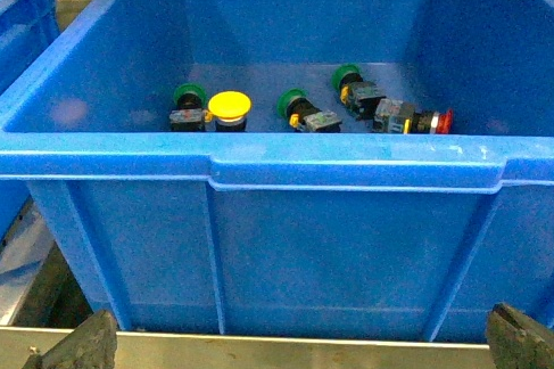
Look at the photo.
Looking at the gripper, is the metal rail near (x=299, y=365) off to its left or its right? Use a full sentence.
Horizontally, the metal rail near (x=299, y=365) is offset from the gripper to the right.
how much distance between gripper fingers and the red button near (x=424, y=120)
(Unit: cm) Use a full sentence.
From the fingertips, the distance to the red button near (x=424, y=120) comes to 41 cm.
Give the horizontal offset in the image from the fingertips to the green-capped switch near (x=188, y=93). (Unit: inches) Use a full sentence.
Seen from the wrist camera, the green-capped switch near (x=188, y=93) is offset from the fingertips by 3 in to the left.
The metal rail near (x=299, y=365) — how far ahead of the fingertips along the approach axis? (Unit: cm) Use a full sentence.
Along the tool axis, the metal rail near (x=299, y=365) sits beyond the tool tip by 13 cm.
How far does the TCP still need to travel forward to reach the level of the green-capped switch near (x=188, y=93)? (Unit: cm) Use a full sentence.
The forward distance from the fingertips along the gripper's axis to the green-capped switch near (x=188, y=93) is 44 cm.
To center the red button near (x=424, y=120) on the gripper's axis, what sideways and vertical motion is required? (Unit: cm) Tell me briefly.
Shift 17 cm to the right and 7 cm down.
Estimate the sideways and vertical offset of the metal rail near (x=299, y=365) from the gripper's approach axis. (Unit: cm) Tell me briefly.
You'd move 2 cm to the right and 15 cm down.
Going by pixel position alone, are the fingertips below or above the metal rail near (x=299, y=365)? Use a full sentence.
The fingertips appear above the metal rail near (x=299, y=365) in the photo.
